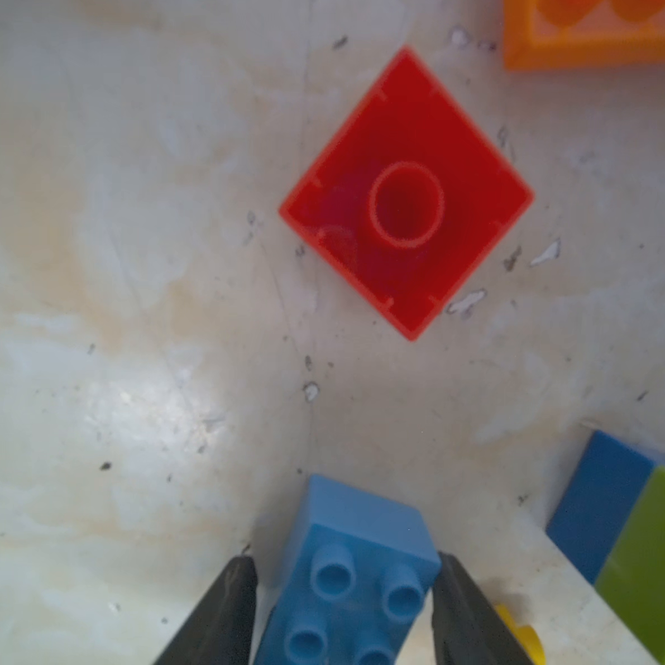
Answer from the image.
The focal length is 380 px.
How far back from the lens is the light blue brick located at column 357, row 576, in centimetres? ~8.1 centimetres.
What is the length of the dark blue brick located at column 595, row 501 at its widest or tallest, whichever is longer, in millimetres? ~31 millimetres.
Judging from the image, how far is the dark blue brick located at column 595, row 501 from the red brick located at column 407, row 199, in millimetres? ~84 millimetres.
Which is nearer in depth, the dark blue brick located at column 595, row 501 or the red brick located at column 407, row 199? The red brick.
